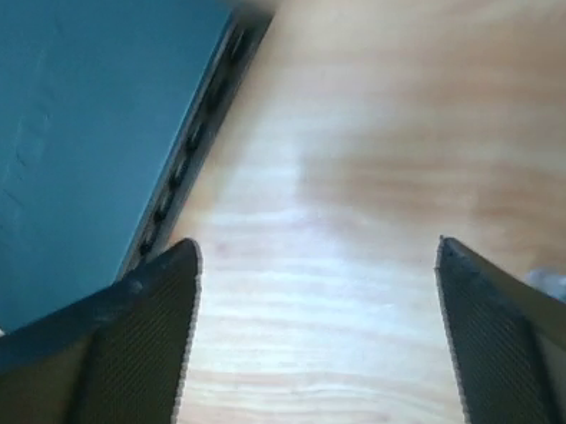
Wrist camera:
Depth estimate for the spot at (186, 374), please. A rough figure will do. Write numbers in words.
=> Twenty-three centimetres
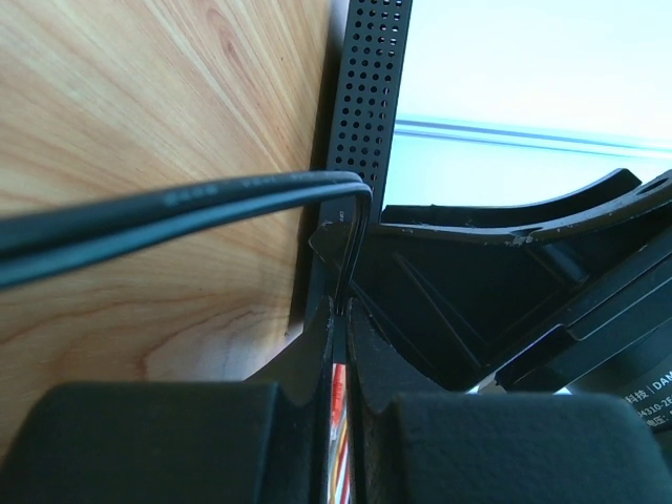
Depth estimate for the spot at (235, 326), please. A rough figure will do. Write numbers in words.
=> Twelve centimetres
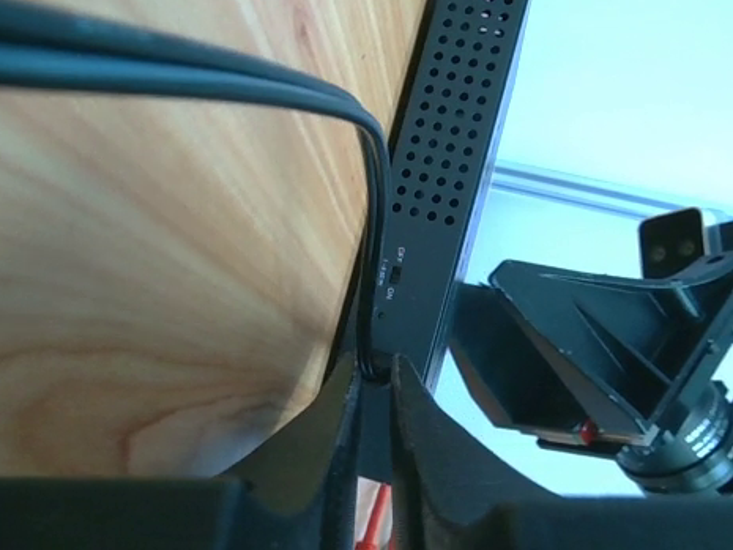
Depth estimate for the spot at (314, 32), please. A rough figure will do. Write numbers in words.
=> Eleven centimetres
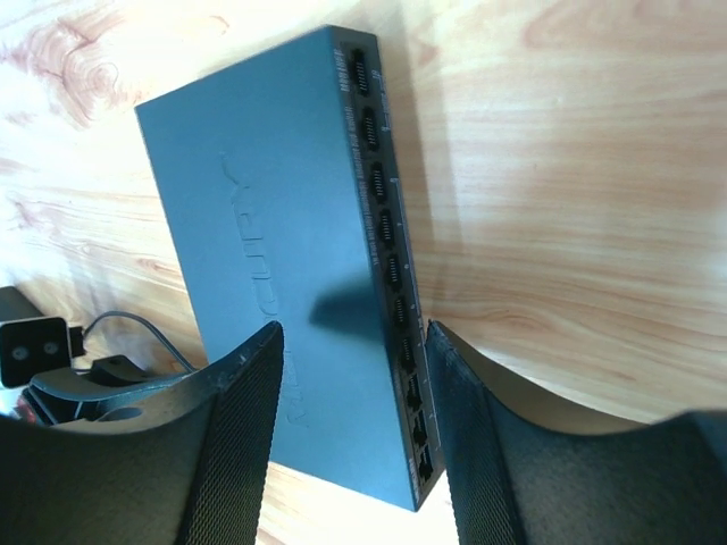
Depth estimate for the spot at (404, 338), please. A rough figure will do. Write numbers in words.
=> Fourteen centimetres
